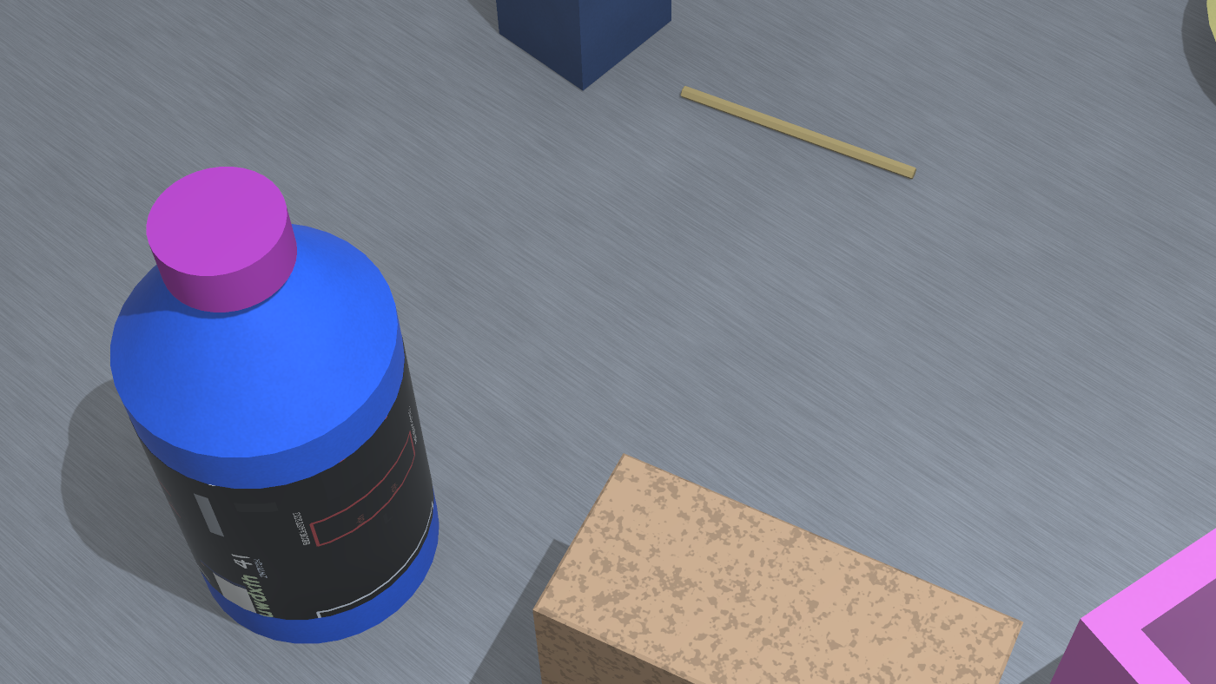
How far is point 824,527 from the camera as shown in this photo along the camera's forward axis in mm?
484

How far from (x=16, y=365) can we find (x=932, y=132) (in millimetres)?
297

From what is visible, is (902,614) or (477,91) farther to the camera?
(477,91)

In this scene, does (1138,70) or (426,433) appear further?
(1138,70)

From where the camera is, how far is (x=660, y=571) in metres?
0.396

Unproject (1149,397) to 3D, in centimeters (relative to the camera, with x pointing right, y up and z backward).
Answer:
(15.8, -1.6, -50.6)

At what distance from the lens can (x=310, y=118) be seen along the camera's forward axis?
0.575m

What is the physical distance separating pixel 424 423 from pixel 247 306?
13.9 cm

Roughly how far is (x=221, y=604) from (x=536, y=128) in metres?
0.192

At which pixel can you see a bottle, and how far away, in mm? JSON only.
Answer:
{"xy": [277, 411], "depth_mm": 384}

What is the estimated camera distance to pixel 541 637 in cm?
40.2

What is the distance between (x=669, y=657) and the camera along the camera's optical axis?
38.4 centimetres

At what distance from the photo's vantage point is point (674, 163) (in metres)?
0.560

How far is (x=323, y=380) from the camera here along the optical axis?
0.387 metres

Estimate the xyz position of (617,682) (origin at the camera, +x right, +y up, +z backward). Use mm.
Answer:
(2, -79, -401)

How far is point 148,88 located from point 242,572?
0.708 feet

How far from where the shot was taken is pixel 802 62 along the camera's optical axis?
58.5cm

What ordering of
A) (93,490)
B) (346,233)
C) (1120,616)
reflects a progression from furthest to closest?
(346,233) → (93,490) → (1120,616)
